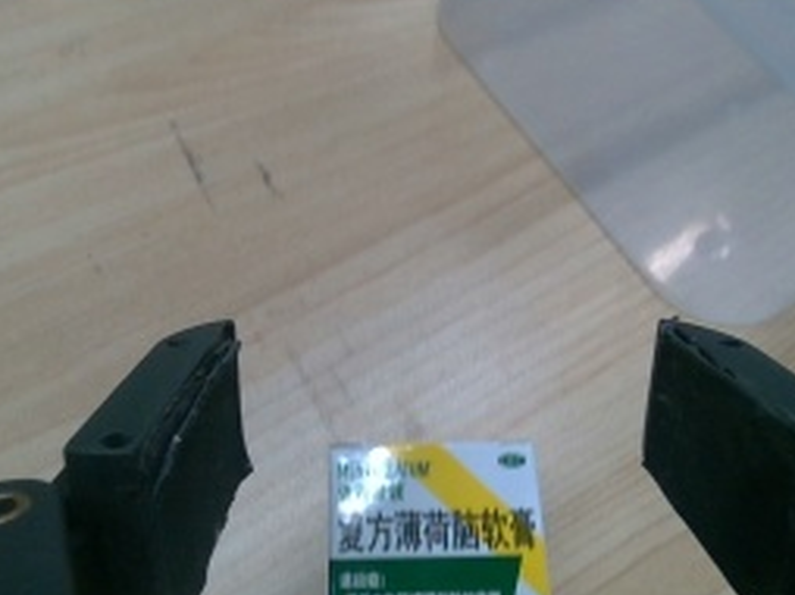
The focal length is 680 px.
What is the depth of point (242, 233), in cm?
22.4
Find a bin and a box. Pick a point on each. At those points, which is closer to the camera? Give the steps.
Bin: at (715, 142), depth ≈ 24.1 cm
Box: at (442, 577), depth ≈ 13.6 cm
Compare the depths: 13.6 < 24.1
Answer: box
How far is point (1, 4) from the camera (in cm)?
26.5
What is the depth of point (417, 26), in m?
0.263
